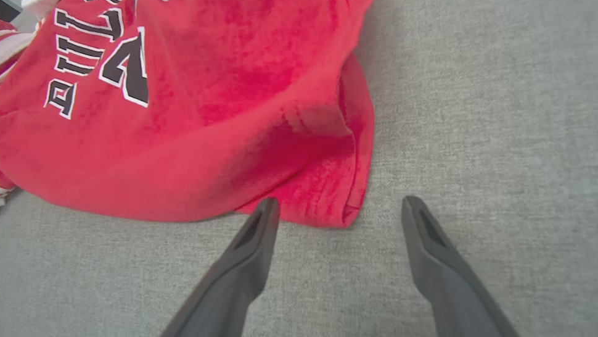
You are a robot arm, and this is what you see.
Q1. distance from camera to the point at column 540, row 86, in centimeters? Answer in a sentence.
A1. Measured from the camera, the point at column 540, row 86 is 10 centimeters away.

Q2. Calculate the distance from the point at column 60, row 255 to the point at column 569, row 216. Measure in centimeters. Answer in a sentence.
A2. A string stretched from the point at column 60, row 255 to the point at column 569, row 216 would measure 25 centimeters.

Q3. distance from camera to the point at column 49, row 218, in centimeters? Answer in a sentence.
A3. The point at column 49, row 218 appears at a camera distance of 21 centimeters.

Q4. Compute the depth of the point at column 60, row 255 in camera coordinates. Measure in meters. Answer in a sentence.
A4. The point at column 60, row 255 has a depth from the camera of 0.20 meters.

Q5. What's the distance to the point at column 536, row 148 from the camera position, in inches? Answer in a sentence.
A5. From the viewpoint of this photo, the point at column 536, row 148 is 4 inches away.

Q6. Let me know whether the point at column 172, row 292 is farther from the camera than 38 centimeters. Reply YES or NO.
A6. NO

